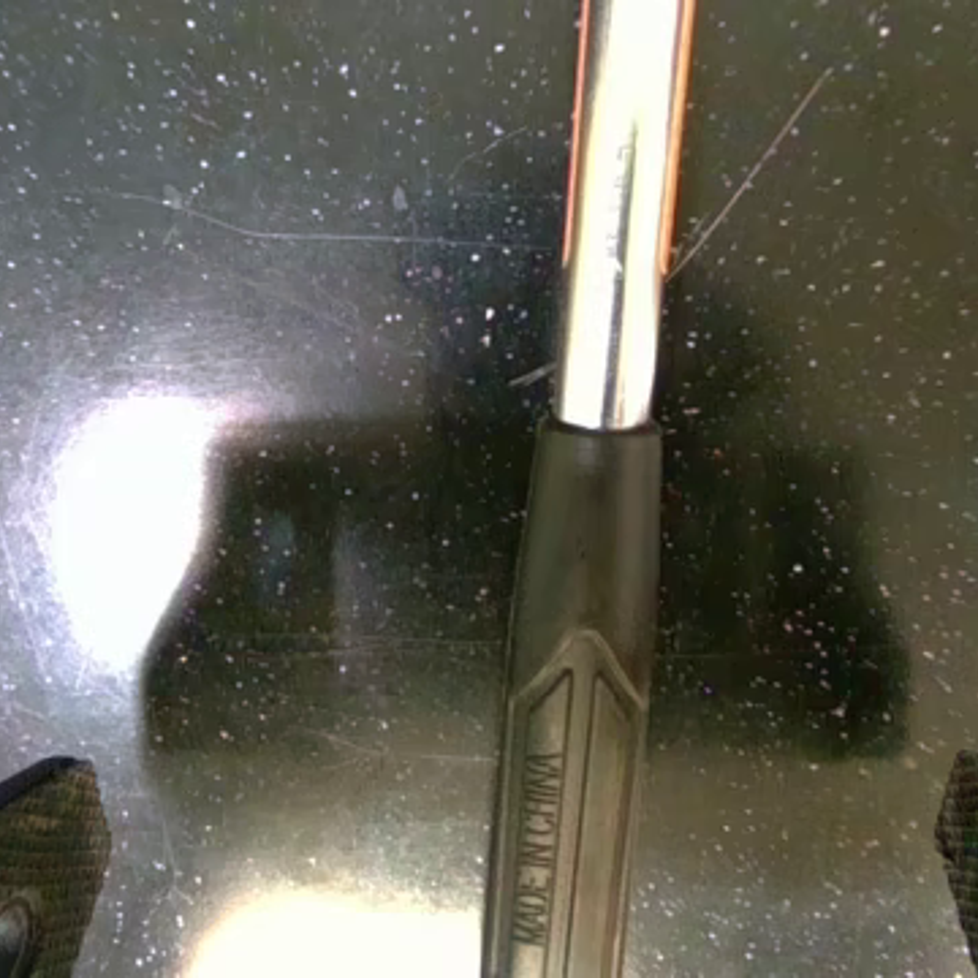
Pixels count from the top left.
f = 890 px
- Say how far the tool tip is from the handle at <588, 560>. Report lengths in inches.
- About 1 inch.
